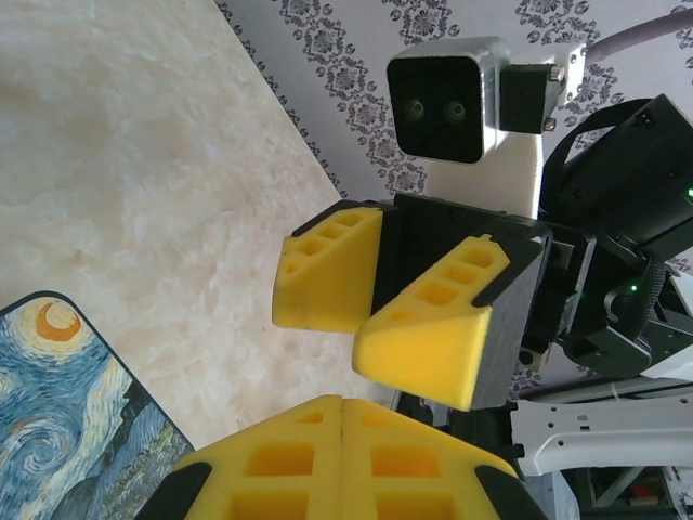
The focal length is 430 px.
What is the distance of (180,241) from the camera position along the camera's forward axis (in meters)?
0.376

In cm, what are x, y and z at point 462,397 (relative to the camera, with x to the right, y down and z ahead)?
(3.6, 3.9, 12.3)

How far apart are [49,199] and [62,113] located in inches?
3.11

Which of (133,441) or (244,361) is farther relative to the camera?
(244,361)

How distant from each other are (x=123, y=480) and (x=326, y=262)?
153 mm

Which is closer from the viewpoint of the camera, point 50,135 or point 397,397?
point 50,135

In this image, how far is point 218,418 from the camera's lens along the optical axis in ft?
1.126

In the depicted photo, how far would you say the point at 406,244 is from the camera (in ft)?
0.640

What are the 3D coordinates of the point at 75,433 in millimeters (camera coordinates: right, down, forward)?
(-123, 79, 195)

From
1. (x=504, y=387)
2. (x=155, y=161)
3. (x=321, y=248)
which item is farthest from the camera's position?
(x=155, y=161)

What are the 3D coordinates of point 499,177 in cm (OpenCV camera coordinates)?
(6.5, -3.5, 17.2)

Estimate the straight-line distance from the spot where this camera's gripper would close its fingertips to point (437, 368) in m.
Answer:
0.038

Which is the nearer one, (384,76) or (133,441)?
(133,441)

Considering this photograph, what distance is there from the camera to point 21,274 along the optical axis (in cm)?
26.7

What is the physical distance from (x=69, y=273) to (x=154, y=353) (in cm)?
8.2

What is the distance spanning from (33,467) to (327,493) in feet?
0.611

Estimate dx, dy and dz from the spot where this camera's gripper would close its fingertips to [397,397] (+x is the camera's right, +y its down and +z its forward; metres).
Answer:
(0.073, 0.135, 0.445)

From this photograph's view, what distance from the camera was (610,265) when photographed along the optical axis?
0.211 meters

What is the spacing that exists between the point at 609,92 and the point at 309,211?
41.0 cm

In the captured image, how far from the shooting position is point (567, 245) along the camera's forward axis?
162 mm

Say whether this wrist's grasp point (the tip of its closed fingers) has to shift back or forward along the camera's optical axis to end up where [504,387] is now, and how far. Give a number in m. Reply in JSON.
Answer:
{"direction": "forward", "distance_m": 0.051}

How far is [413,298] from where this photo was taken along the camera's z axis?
0.127m

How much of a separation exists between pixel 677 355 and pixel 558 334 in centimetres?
15.0

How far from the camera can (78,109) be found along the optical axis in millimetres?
340

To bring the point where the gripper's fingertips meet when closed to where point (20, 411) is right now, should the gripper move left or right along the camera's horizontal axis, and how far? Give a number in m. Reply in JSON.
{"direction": "left", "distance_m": 0.139}

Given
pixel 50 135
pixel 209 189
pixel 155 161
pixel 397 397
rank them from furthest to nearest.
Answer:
pixel 397 397, pixel 209 189, pixel 155 161, pixel 50 135

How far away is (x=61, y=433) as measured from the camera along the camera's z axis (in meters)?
0.191
